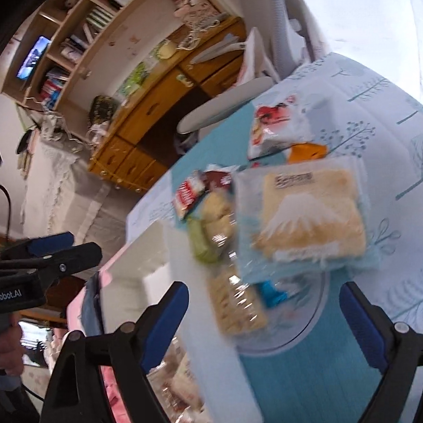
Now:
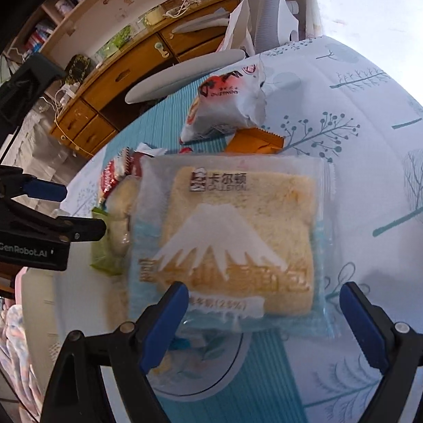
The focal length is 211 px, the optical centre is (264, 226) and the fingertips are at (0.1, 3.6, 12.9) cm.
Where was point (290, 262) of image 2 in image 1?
[348, 220]
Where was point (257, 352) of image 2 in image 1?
[335, 290]
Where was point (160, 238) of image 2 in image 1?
[263, 221]
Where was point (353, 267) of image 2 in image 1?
[387, 221]
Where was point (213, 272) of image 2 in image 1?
[304, 233]
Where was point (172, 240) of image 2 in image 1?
[273, 219]
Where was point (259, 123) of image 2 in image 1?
[308, 139]
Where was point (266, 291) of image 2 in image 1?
[338, 237]
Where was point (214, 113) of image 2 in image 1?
[277, 136]
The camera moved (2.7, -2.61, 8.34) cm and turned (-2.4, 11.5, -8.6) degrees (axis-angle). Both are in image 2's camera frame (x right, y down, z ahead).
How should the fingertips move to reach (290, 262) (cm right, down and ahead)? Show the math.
Match in image 1: (348, 220)
Lens distortion: small
Corrected for the turn = (348, 220) rotated by (2.4, -11.5, 8.6) degrees = (303, 221)
Shift in y = 221 − 262 = -41 px
Pixels from centre = 221 − 226 = -5 px
Depth = (focal length × move down − pixels from centre × move ahead) ÷ shift = (211 × (-2.61) − (-5) × 8.34) ÷ (-41) = (-550.71 − (-41.7)) ÷ (-41) = -509.01 ÷ (-41) = 12.4 cm
Right of the camera = (x − centre x) × depth ÷ focal length = (290 − 264) × 12.4 ÷ 211 = 1.5 cm
Down from the camera = (y − centre y) × depth ÷ focal length = (262 − 226) × 12.4 ÷ 211 = 2.1 cm
Offset = (right, down, depth) − fingertips = (1.5, 2.1, 12.4) − (0.1, 3.6, 12.9) = (1.4, -1.5, -0.5) cm
Between the fingers? maybe
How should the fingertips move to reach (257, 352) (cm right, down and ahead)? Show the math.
Match in image 1: (335, 290)
Lens distortion: too large to triangulate
Depth by eye ≈ 13.8 cm
Right of the camera ≈ -0.5 cm
Down from the camera ≈ 9.5 cm
Offset = (right, down, depth) − fingertips = (-0.5, 9.5, 13.8) − (0.1, 3.6, 12.9) = (-0.6, 5.9, 0.9) cm
Between the fingers? no
